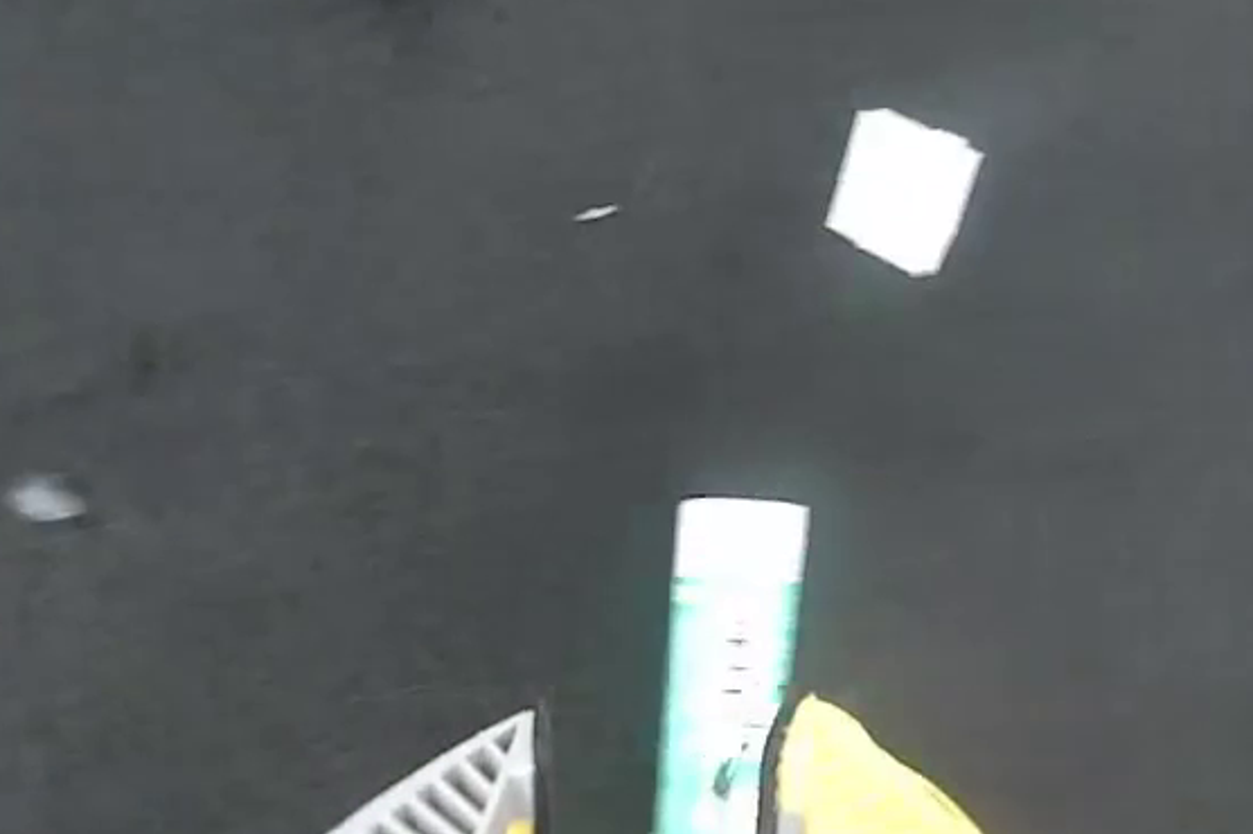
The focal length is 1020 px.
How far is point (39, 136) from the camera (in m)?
0.156
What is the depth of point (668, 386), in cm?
18.4
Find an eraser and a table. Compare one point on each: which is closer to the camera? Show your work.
Eraser: pixel (904, 188), depth ≈ 19.0 cm
Table: pixel (251, 303), depth ≈ 16.5 cm
Compare the depths: 16.5 < 19.0
Closer: table
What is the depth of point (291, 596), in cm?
17.8
